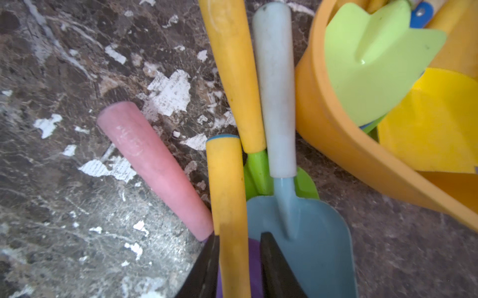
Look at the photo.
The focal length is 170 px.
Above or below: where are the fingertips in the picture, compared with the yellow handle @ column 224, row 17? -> Below.
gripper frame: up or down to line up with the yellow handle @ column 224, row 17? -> Up.
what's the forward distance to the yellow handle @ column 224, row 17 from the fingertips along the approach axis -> 4.7 cm.
